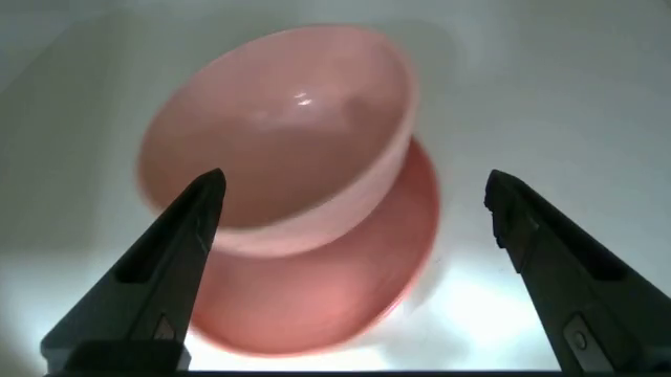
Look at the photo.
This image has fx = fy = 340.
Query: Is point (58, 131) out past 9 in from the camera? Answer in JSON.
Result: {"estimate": true}
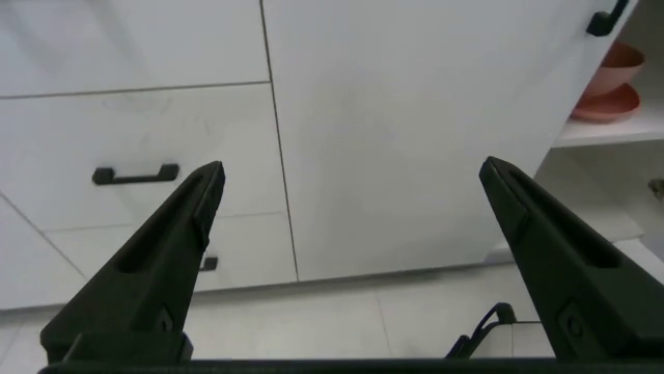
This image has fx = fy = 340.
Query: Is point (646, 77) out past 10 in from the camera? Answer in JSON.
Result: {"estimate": true}
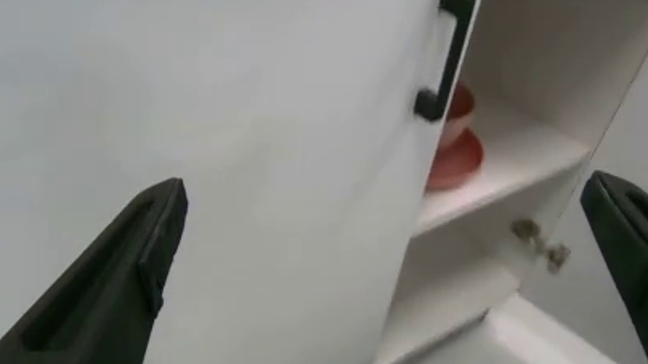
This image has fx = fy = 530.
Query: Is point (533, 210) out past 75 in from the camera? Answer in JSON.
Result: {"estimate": false}
